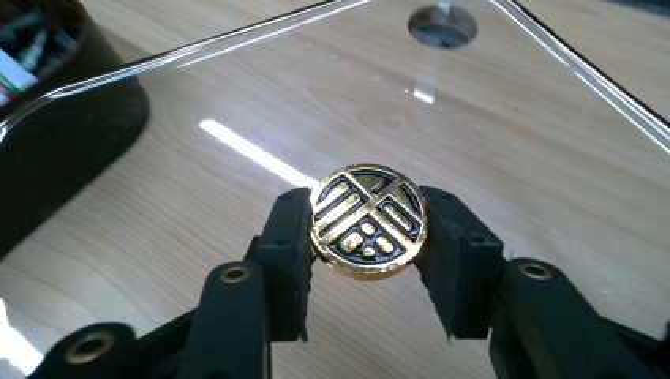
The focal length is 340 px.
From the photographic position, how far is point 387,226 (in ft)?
0.30

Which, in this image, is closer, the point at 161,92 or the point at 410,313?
the point at 410,313

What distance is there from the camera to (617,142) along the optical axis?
19.6 centimetres

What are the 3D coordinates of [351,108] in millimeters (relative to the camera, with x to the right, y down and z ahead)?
(11, -52, 218)

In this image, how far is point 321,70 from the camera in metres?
0.23

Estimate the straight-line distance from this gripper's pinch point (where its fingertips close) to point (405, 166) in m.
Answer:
0.09

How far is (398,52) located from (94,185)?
0.21 meters

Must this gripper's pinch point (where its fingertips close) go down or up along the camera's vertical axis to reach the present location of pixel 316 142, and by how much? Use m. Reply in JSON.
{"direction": "up", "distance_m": 0.037}

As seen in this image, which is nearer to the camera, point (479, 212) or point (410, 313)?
point (410, 313)

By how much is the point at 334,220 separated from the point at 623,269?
158 millimetres

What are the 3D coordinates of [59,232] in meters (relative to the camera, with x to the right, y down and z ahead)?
(-0.151, 0.023, 0.187)

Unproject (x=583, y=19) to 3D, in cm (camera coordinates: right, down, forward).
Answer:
(18.1, -12.3, 24.5)

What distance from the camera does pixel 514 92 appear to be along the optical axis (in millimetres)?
217

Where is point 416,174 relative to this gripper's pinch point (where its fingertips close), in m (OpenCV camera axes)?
(0.038, -0.017, 0.081)

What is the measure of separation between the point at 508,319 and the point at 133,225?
0.19m

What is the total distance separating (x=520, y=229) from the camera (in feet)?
0.57

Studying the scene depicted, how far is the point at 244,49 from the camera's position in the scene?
0.815 feet

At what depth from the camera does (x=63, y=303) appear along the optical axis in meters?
0.17

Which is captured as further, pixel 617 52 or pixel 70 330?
pixel 617 52

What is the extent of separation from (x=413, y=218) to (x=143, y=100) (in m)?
0.20

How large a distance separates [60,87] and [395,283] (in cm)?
18.6

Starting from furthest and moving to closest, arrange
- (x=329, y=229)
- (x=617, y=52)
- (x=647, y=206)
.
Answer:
(x=617, y=52) > (x=647, y=206) > (x=329, y=229)

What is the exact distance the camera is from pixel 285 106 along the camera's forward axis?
22.1cm

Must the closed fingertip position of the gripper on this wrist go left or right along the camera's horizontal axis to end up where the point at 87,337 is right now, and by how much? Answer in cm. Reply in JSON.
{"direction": "left", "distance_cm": 4.9}

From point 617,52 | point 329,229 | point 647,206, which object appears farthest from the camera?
point 617,52

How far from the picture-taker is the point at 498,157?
195mm
